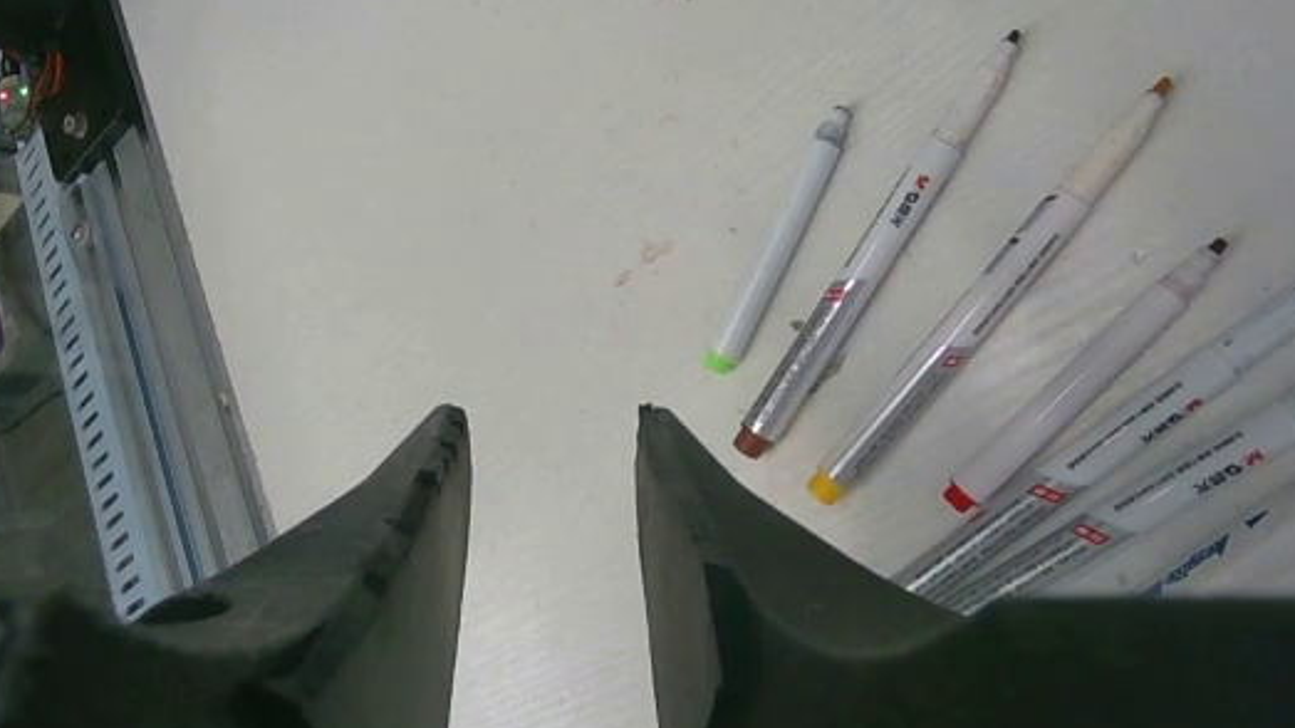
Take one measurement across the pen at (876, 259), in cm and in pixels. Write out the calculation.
True size: about 13.3 cm
Endpoints: (749, 457), (1021, 35)
Apparent size = sqrt((1021 - 749)^2 + (457 - 35)^2) = 502 px
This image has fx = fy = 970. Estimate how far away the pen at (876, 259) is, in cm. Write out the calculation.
Depth = focal length * true size / apparent size = 970 * 13.3 / 502 = 25.7 cm
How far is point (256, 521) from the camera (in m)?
0.403
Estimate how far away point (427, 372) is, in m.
0.353
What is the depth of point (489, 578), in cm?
33.0
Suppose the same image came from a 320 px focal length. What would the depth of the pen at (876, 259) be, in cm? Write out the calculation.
Depth = focal length * true size / apparent size = 320 * 13.3 / 502 = 8.5 cm
